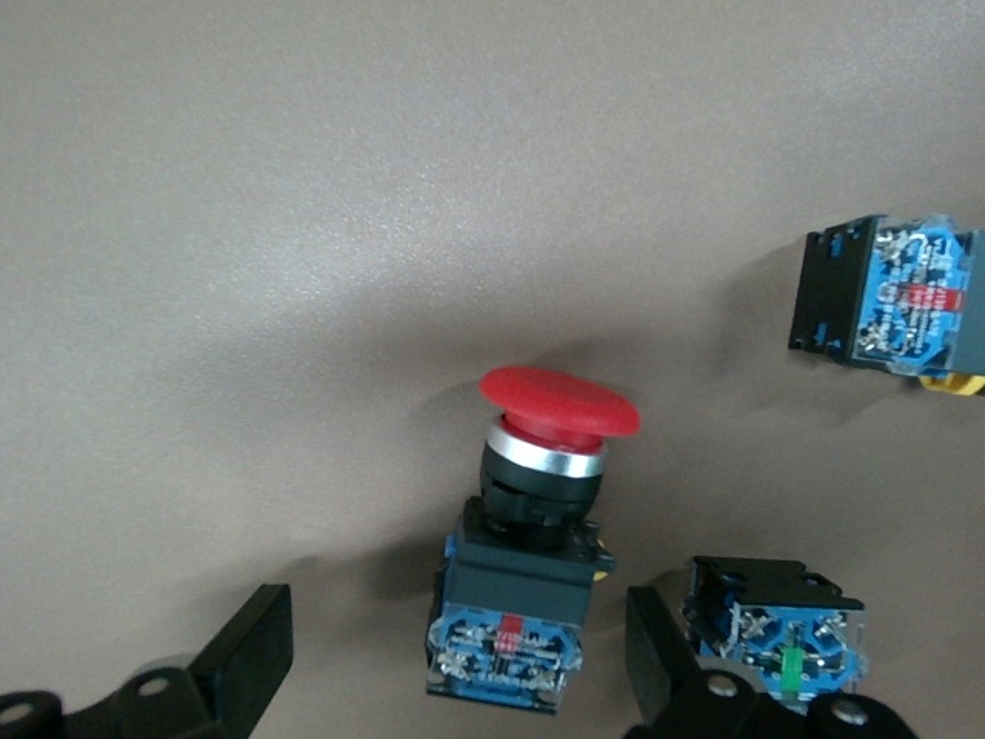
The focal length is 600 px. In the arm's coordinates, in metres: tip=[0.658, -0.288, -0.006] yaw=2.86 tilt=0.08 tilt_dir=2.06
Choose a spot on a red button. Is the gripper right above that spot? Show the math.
Red button: pixel (531, 568)
Where the gripper would land: (459, 601)
Error right in the image ≈ 0.017 m
Error up in the image ≈ 0.021 m
Image right, in the arm's axes = (cos(yaw), sin(yaw)) = (cos(2.86), sin(2.86)) = (-0.961, 0.278)
Image up, in the arm's axes = (-sin(yaw), cos(yaw)) = (-0.278, -0.961)
Move = error right · image right + error up · image up = 0.017 · (-0.961, 0.278) + 0.021 · (-0.278, -0.961) = (-0.022, -0.015) m
New position = tip + move = (0.658, -0.288) + (-0.022, -0.015) = (0.636, -0.303) m
Distance to move = √((-0.022)² + (-0.015)²) = 0.027 m
Lined up (within 0.02 m)? 0.027 ≥ 0.02, so no
